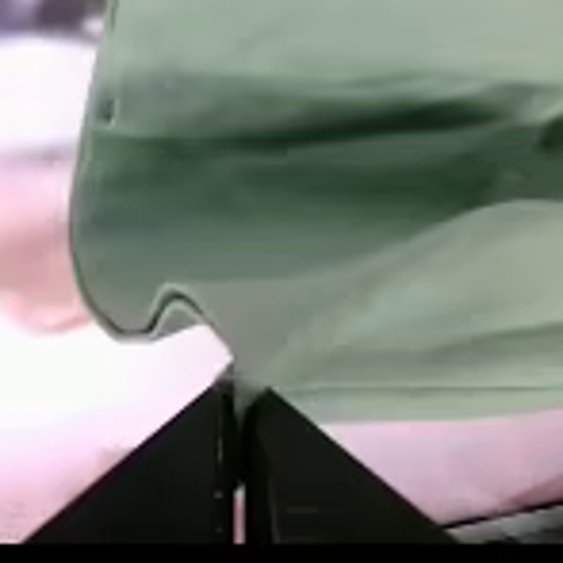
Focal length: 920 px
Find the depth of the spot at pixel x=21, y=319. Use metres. around 0.292m
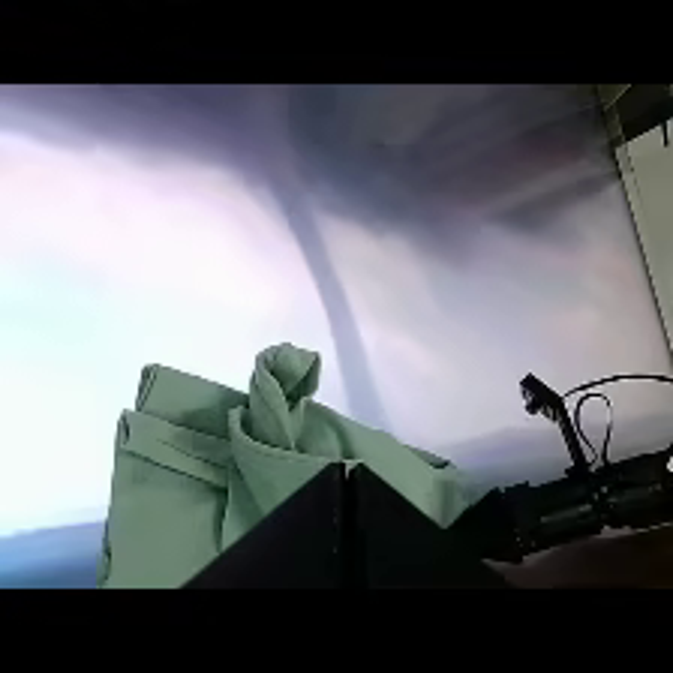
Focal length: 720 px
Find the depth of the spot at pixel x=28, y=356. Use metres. around 0.516m
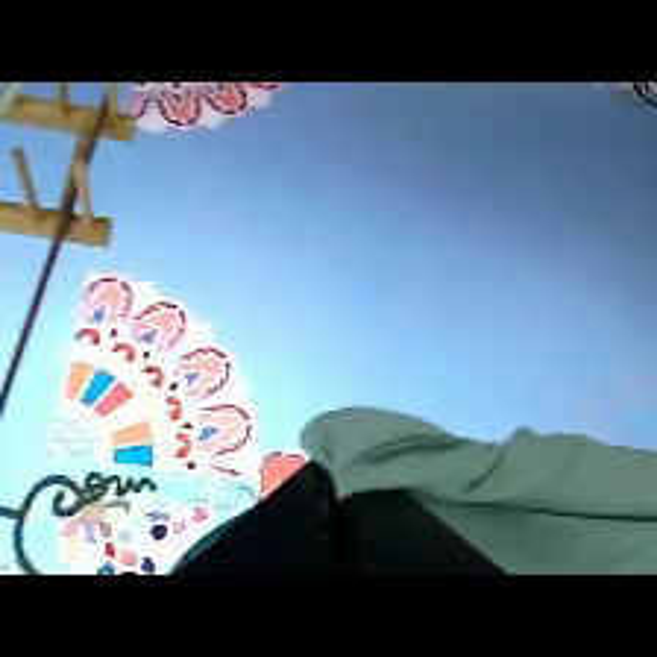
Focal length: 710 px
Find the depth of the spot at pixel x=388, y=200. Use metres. around 0.650m
